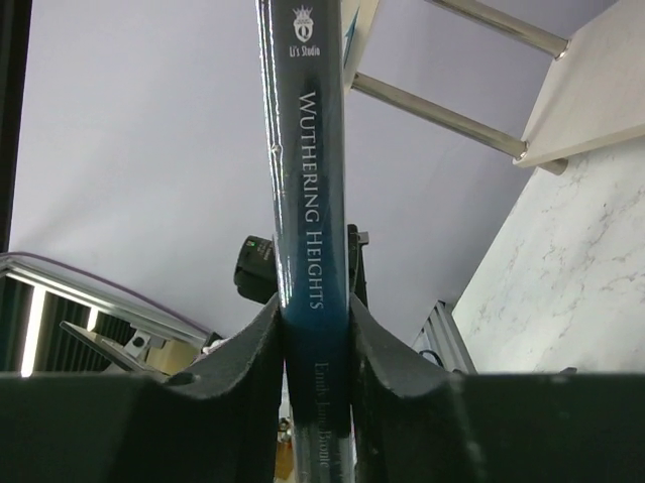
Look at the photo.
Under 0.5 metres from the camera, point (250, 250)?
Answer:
yes
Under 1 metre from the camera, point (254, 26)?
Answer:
yes
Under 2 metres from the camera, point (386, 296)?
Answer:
yes
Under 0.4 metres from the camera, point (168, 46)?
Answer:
no
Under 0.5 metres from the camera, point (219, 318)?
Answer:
no
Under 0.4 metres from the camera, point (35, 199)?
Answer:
no
